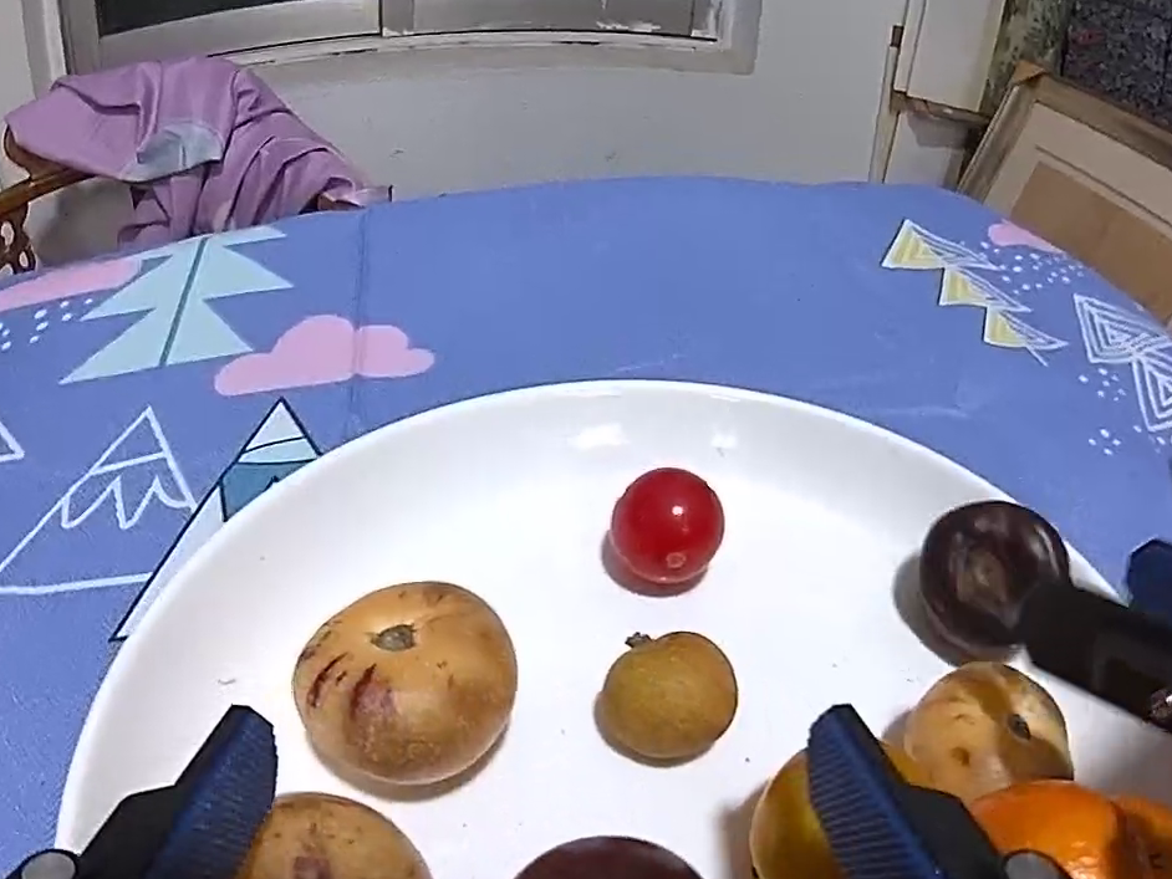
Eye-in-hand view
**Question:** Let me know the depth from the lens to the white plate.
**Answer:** In this image, the depth of the white plate is roughly 20.9 cm.

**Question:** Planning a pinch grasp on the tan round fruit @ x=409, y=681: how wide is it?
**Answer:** From the image, the width of the tan round fruit @ x=409, y=681 is estimated at 4.5 cm.

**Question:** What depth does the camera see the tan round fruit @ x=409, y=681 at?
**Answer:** The range from the camera to the tan round fruit @ x=409, y=681 is 14.0 cm.

